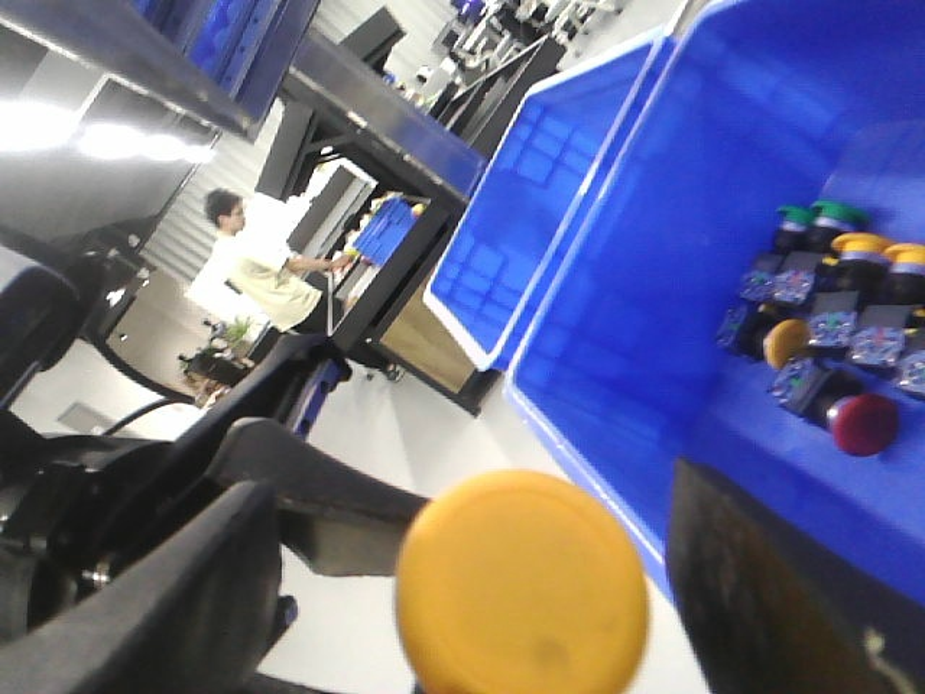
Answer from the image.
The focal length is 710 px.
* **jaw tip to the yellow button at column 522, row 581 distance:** 15 millimeters
